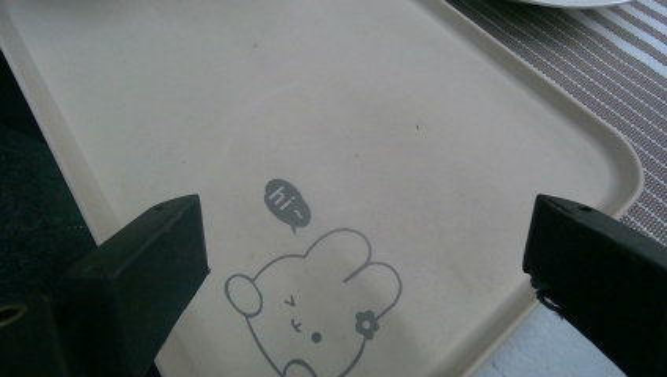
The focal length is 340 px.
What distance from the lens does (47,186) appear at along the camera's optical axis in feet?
0.589

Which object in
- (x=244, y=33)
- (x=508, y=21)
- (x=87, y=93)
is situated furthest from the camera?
(x=508, y=21)

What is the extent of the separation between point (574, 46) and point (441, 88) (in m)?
0.124

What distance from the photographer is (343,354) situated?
152 mm

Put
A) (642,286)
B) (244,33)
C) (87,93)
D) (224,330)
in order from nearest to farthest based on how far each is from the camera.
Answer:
(642,286) < (224,330) < (87,93) < (244,33)

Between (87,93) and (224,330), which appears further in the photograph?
(87,93)

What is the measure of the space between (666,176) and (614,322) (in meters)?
0.203

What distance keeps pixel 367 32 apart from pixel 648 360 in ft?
0.773

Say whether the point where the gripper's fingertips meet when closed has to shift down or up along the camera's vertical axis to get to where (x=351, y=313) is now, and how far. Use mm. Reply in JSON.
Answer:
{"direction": "down", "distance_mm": 52}

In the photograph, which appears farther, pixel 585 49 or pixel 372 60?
pixel 585 49

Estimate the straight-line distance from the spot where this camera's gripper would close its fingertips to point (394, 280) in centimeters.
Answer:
7.1

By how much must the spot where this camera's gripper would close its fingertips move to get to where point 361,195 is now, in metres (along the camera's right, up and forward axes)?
(0.007, 0.002, 0.075)

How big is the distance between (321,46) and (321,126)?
69mm

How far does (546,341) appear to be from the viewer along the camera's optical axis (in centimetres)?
16.1

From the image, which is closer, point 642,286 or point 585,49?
point 642,286

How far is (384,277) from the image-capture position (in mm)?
168

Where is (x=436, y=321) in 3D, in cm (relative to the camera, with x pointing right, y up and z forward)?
(4.9, -6.3, 16.0)

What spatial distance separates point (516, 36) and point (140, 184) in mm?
278

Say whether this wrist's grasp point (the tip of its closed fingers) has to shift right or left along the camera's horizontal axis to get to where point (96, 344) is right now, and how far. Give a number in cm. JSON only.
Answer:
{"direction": "left", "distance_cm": 4.9}

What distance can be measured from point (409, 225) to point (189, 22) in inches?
8.17

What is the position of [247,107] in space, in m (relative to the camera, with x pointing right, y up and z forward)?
(-0.052, 0.050, 0.211)

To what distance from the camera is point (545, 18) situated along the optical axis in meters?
0.270

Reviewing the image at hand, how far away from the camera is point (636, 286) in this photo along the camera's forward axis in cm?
6.6

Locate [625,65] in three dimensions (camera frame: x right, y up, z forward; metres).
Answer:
(0.217, 0.091, 0.252)

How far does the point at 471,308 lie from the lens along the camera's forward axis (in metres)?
0.164

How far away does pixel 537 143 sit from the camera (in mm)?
210

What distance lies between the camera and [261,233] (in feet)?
0.574
